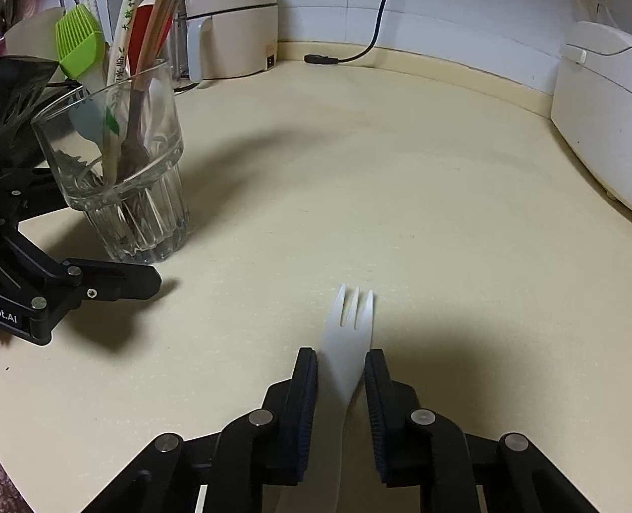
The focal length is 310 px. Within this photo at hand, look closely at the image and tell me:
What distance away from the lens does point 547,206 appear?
21.7 centimetres

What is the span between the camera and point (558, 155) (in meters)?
0.30

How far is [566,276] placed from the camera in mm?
162

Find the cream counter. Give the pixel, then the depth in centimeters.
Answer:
(392,163), 25.0 centimeters

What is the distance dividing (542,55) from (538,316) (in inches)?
20.86

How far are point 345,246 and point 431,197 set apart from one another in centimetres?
8.6

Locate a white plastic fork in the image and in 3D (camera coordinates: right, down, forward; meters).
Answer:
(348,334), at (0.015, 0.035, 0.137)

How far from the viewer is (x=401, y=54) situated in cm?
47.5

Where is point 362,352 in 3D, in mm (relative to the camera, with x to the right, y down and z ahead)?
(20, 42, 130)

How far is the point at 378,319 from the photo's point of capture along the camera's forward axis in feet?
0.48

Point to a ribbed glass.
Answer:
(139, 178)

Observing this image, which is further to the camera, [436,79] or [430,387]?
[436,79]

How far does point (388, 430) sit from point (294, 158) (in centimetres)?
23.1

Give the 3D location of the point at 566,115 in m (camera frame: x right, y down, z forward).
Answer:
(0.338, -0.206, 0.292)

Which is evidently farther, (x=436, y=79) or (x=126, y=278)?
(x=436, y=79)

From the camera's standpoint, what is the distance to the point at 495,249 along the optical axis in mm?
179

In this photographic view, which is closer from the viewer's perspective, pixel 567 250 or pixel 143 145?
pixel 143 145

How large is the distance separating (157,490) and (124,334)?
115mm

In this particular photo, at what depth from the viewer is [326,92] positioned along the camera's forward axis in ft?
1.30

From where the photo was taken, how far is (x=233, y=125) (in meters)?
0.32
